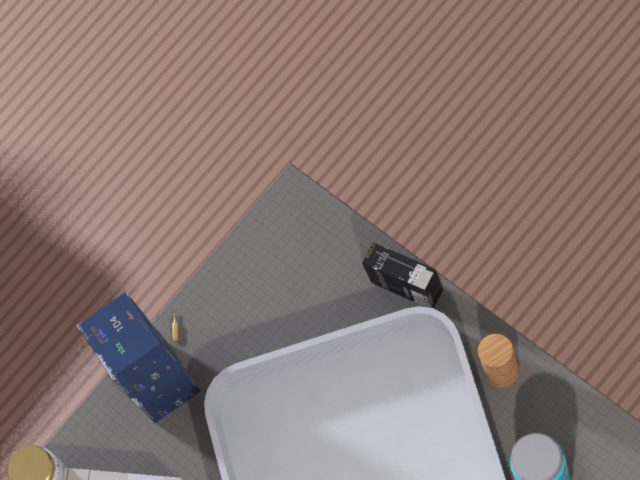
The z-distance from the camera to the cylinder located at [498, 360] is 2.3 m.
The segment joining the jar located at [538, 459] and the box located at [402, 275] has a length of 0.3 m.
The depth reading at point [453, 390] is 2.4 m.
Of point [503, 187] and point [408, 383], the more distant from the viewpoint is point [503, 187].
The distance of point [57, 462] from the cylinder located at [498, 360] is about 0.5 m.
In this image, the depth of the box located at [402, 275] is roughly 2.4 m.
